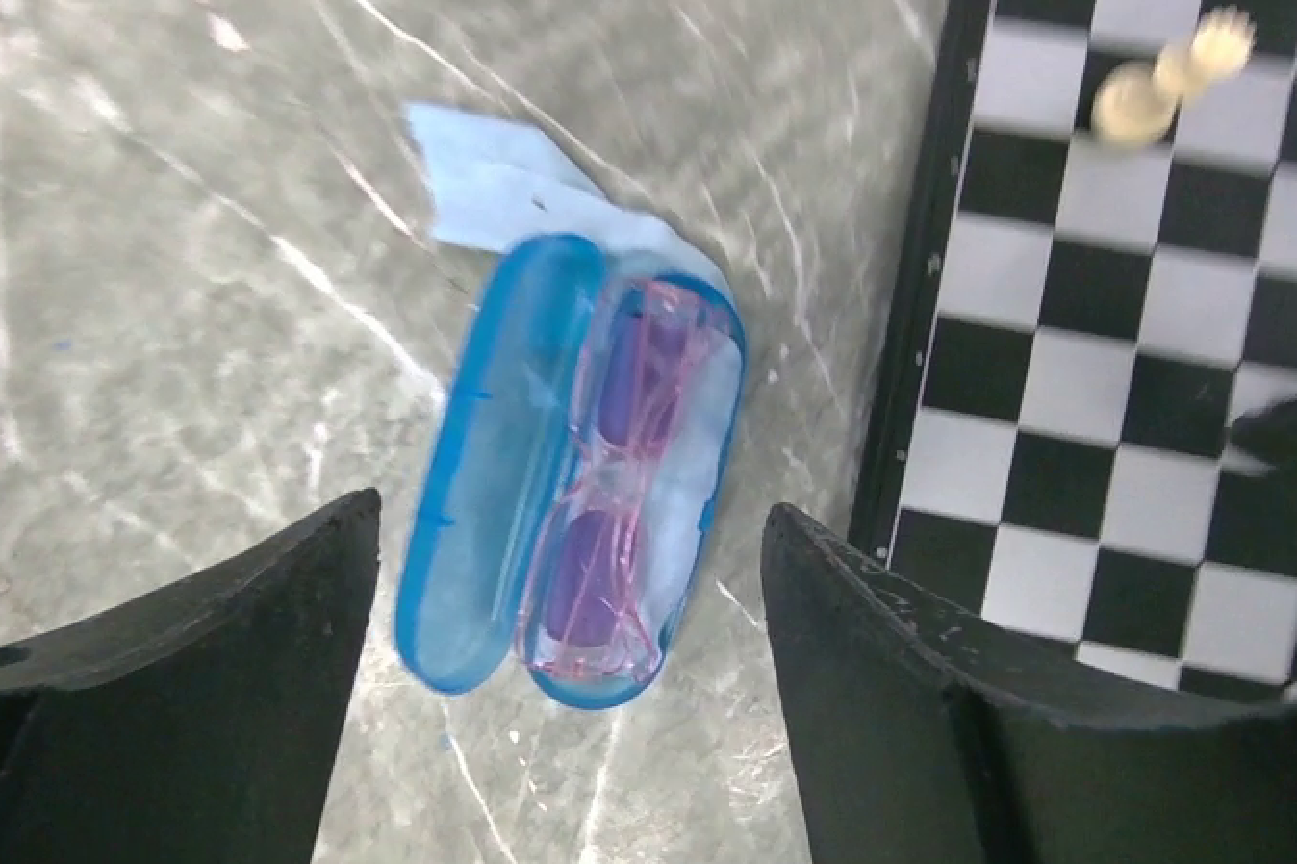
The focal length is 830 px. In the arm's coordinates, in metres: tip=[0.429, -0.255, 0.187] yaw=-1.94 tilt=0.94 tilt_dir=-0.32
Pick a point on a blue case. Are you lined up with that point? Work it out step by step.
Blue case: pixel (568, 497)
Where the gripper would land if it went straight down: (618, 485)
Error right in the picture ≈ -0.018 m
Error up in the picture ≈ -0.005 m
Picture right, in the arm's axes = (cos(yaw), sin(yaw)) = (cos(-1.94), sin(-1.94)) = (-0.361, -0.933)
Picture up, in the arm's axes = (-sin(yaw), cos(yaw)) = (0.933, -0.361)
Move = error right × picture right + error up × picture up = -0.018 × (-0.361, -0.933) + (-0.005) × (0.933, -0.361) = (0.002, 0.019) m
Goal = tip + move = (0.429, -0.255) + (0.002, 0.019) = (0.431, -0.236) m
Length of the move = √(0.002² + 0.019²) = 0.019 m
Lined up (within 0.02 m)? 0.019 < 0.02, so yes
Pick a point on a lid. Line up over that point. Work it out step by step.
Lid: pixel (495, 478)
Where the gripper would land if it went straight down: (618, 485)
Error right in the picture ≈ -0.042 m
Error up in the picture ≈ 0.002 m
Picture right, in the arm's axes = (cos(yaw), sin(yaw)) = (cos(-1.94), sin(-1.94)) = (-0.361, -0.933)
Picture up, in the arm's axes = (-sin(yaw), cos(yaw)) = (0.933, -0.361)
Move = error right × picture right + error up × picture up = -0.042 × (-0.361, -0.933) + 0.002 × (0.933, -0.361) = (0.017, 0.038) m
Goal = tip + move = (0.429, -0.255) + (0.017, 0.038) = (0.446, -0.217) m
Length of the move = √(0.017² + 0.038²) = 0.042 m
Lined up already (within 0.02 m)? 0.042 ≥ 0.02, so no
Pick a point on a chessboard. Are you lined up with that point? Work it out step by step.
Chessboard: pixel (1153, 287)
Where the gripper would land if it went straight down: (618, 485)
Error right in the picture ≈ 0.191 m
Error up in the picture ≈ 0.073 m
Picture right, in the arm's axes = (cos(yaw), sin(yaw)) = (cos(-1.94), sin(-1.94)) = (-0.361, -0.933)
Picture up, in the arm's axes = (-sin(yaw), cos(yaw)) = (0.933, -0.361)
Move = error right × picture right + error up × picture up = 0.191 × (-0.361, -0.933) + 0.073 × (0.933, -0.361) = (-0.001, -0.205) m
Goal = tip + move = (0.429, -0.255) + (-0.001, -0.205) = (0.428, -0.460) m
Length of the move = √((-0.001)² + (-0.205)²) = 0.205 m
Lined up (within 0.02 m)? 0.205 ≥ 0.02, so no
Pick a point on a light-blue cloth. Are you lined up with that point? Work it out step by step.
Light-blue cloth: pixel (512, 191)
Where the gripper would land if it went straight down: (618, 485)
Error right in the picture ≈ -0.042 m
Error up in the picture ≈ 0.111 m
Picture right, in the arm's axes = (cos(yaw), sin(yaw)) = (cos(-1.94), sin(-1.94)) = (-0.361, -0.933)
Picture up, in the arm's axes = (-sin(yaw), cos(yaw)) = (0.933, -0.361)
Move = error right × picture right + error up × picture up = -0.042 × (-0.361, -0.933) + 0.111 × (0.933, -0.361) = (0.119, -0.001) m
Goal = tip + move = (0.429, -0.255) + (0.119, -0.001) = (0.548, -0.256) m
Length of the move = √(0.119² + (-0.001)²) = 0.119 m
Lined up (within 0.02 m)? 0.119 ≥ 0.02, so no
